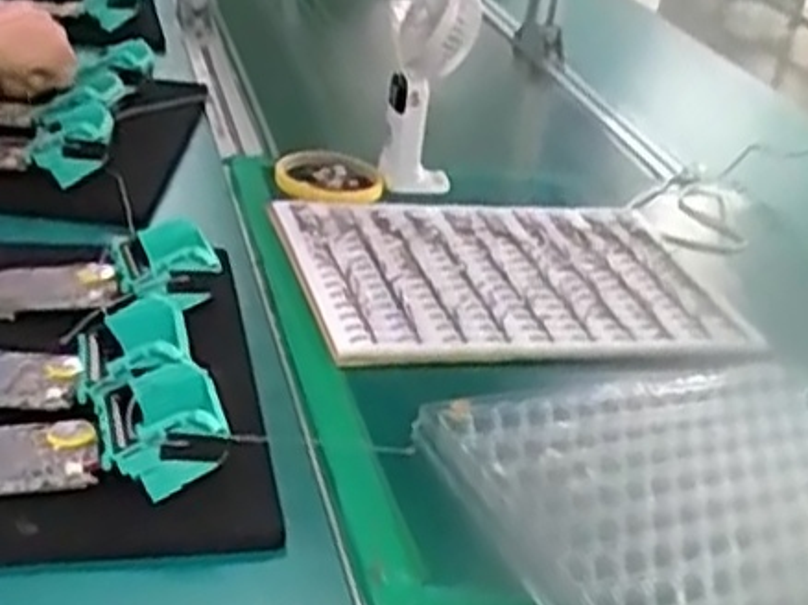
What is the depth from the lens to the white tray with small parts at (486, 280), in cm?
87.7
